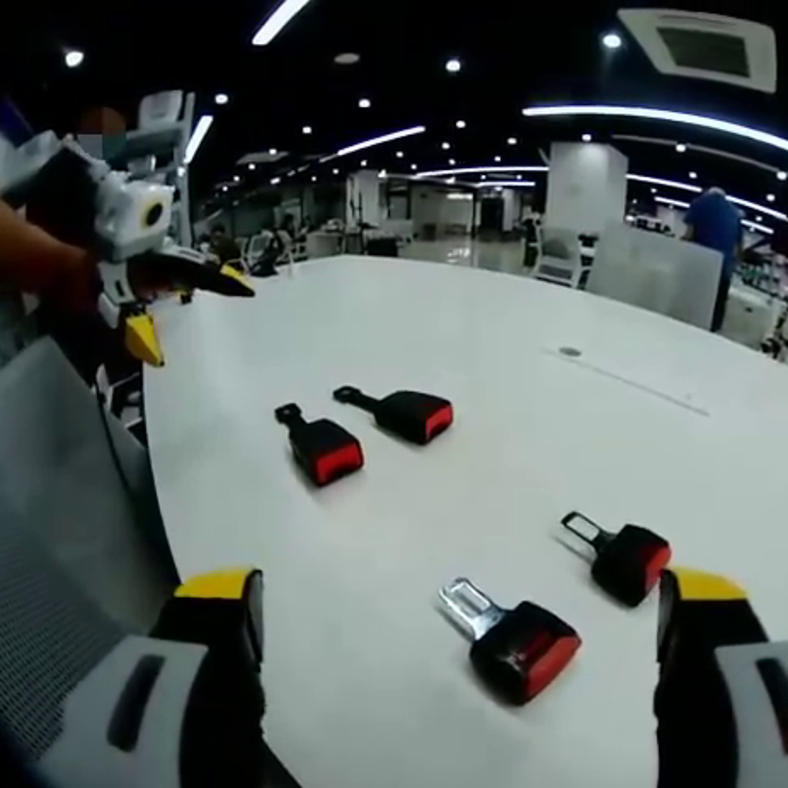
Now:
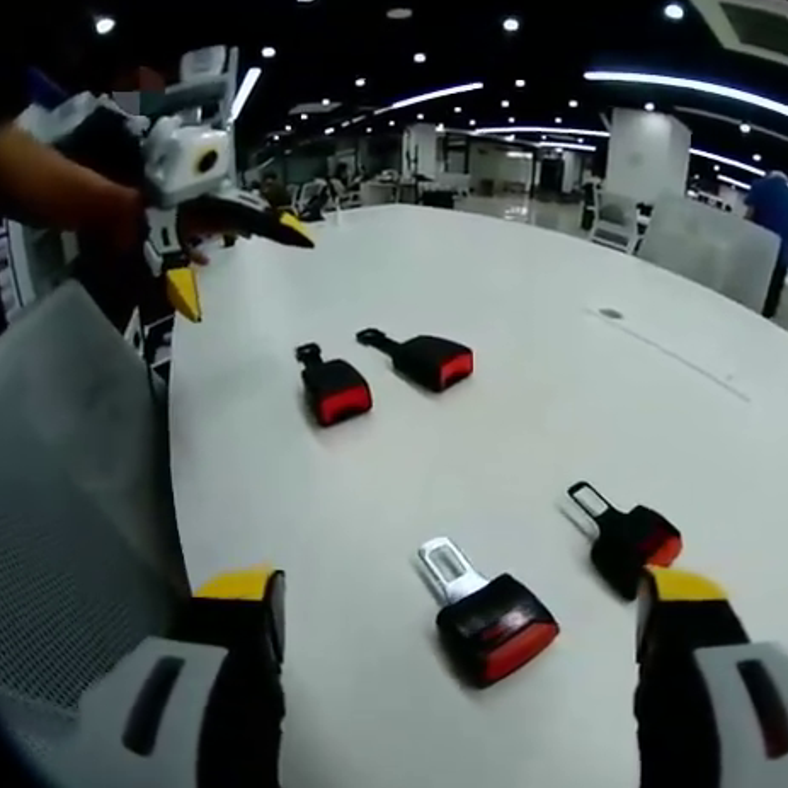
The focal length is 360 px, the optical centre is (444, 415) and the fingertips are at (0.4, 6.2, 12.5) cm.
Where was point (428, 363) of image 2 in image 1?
[411, 417]
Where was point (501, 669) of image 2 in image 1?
[537, 684]
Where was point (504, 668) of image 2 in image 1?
[540, 683]
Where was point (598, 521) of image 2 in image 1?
[594, 544]
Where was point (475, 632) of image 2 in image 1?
[512, 655]
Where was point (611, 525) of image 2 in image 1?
[605, 546]
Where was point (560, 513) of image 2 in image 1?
[557, 542]
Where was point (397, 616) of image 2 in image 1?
[429, 655]
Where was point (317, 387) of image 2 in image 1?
[308, 448]
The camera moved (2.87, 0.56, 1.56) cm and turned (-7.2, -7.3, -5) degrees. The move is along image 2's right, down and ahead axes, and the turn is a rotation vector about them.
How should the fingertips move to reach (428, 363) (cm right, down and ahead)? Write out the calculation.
Same point in image 1: (411, 417)
Lens distortion: small
Corrected for the turn = (411, 417) rotated by (7.2, 7.3, 5) degrees = (459, 371)
Parallax in x = 459 - 428 = 31 px
Pixels from centre = 459 - 444 = 15 px
Depth = (focal length * move right - pixels from centre * move ahead) / parallax = (360 * 2.87 - 15 * 1.56) / 31 = (1033.2 - 23.4) / 31 = 1009.8 / 31 = 32.6 cm
Right of the camera = (x - centre x) * depth / focal length = (428 - 444) * 32.6 / 360 = -1.4 cm
Down from the camera = (y - centre y) * depth / focal length = (363 - 415) * 32.6 / 360 = -4.7 cm
Offset = (right, down, depth) - fingertips = (-1.4, -4.7, 32.6) - (0.4, 6.2, 12.5) = (-1.8, -10.9, 20.1) cm
Between the fingers? no
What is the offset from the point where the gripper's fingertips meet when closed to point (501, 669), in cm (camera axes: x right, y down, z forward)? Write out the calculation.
Same point in image 1: (537, 684)
Lens distortion: too large to triangulate
Estimated depth: about 13.3 cm
Right of the camera: about 2.6 cm
Down from the camera: about 11.6 cm
Offset = (right, down, depth) - fingertips = (2.6, 11.6, 13.3) - (0.4, 6.2, 12.5) = (2.2, 5.4, 0.8) cm
Between the fingers? no
